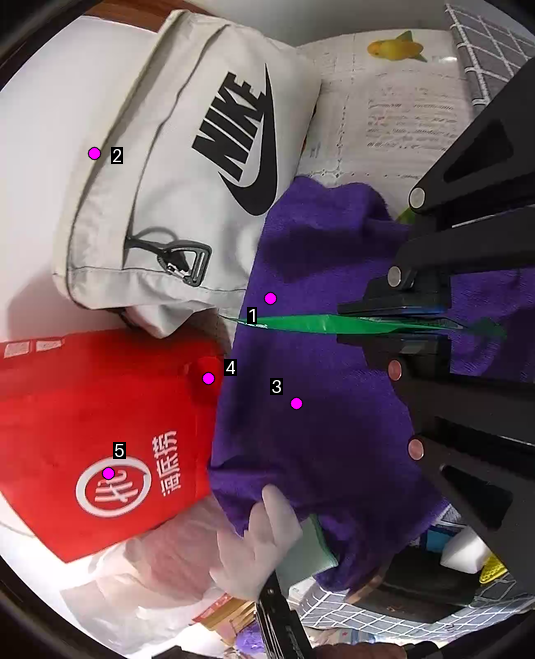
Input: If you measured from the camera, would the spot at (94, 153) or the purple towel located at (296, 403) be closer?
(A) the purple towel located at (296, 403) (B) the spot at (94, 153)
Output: (B)
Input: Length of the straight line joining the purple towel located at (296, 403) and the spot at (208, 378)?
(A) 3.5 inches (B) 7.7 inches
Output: (A)
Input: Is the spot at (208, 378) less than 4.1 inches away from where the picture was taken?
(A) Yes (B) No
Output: (B)
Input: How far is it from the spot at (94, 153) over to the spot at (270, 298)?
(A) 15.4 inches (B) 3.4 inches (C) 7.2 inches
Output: (C)
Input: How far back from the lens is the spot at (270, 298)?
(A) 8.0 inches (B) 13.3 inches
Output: (A)
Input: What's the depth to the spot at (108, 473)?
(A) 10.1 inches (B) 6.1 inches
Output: (B)
